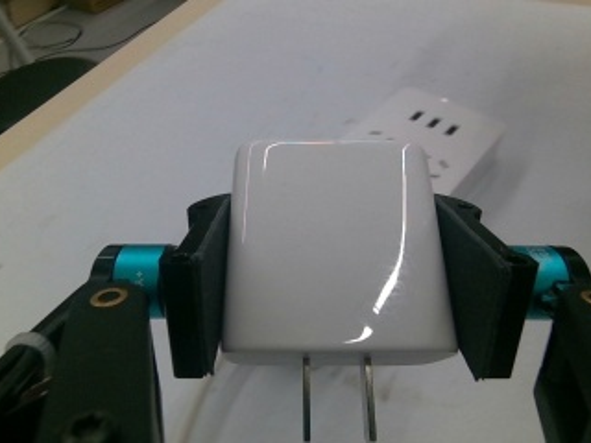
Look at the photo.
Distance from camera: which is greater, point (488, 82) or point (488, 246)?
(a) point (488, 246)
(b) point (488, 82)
(b) point (488, 82)

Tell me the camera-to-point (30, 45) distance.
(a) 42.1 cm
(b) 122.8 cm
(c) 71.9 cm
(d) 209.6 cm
(d) 209.6 cm

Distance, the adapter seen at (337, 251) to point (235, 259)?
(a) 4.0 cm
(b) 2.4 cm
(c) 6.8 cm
(b) 2.4 cm

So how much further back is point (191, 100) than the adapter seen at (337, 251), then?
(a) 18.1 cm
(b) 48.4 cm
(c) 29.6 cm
(c) 29.6 cm

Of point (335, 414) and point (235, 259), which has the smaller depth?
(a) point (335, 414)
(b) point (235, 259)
(b) point (235, 259)

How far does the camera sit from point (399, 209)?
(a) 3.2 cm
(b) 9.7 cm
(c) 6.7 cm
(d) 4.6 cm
(b) 9.7 cm

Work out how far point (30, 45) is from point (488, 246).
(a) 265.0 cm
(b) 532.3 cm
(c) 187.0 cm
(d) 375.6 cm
(a) 265.0 cm

